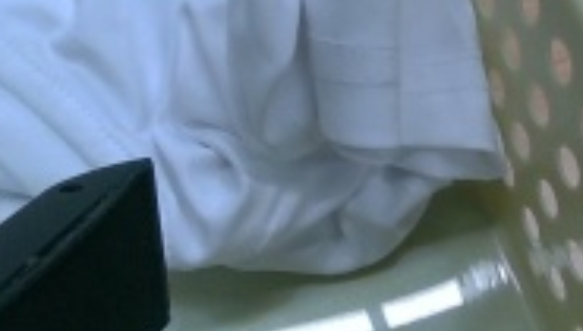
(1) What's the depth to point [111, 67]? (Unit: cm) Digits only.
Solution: 16.8
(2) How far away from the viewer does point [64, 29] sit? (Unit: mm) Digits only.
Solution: 168
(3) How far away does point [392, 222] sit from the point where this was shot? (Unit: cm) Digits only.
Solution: 16.4
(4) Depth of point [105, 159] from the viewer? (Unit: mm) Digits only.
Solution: 161
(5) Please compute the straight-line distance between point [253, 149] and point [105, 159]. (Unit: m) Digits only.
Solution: 0.034
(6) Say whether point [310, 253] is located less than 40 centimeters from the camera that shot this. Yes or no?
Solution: yes
